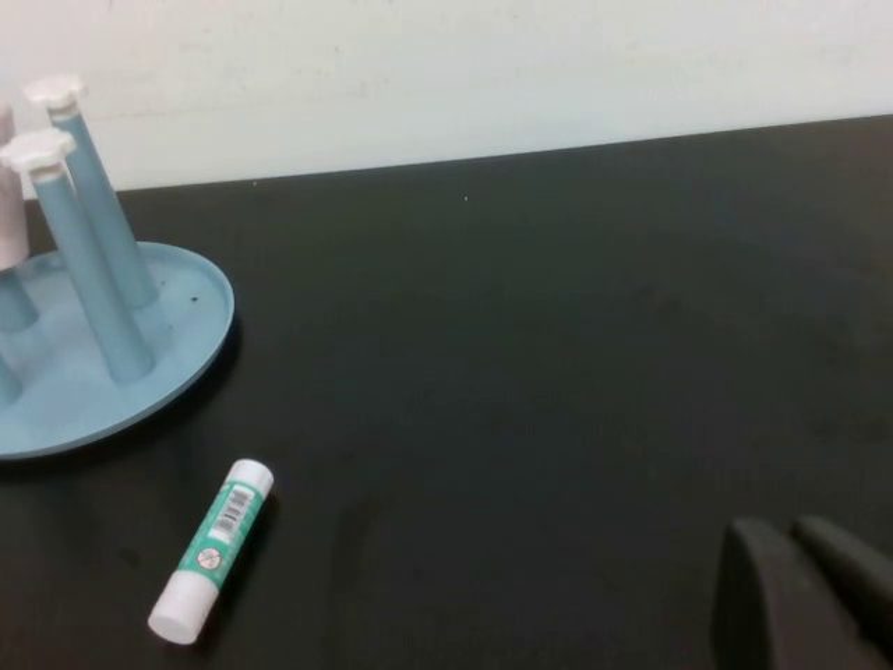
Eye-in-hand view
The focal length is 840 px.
> How wide does the hand have to open to take the glue stick @ column 182, row 610? Report lengths in metres. Just the number.
0.017
> What's the biggest dimension of the glue stick @ column 182, row 610? Report lengths in metres. Just the number.
0.079
> Estimate the camera's range to the glue stick @ column 182, row 610. Report lengths in metres. Just the number.
0.302
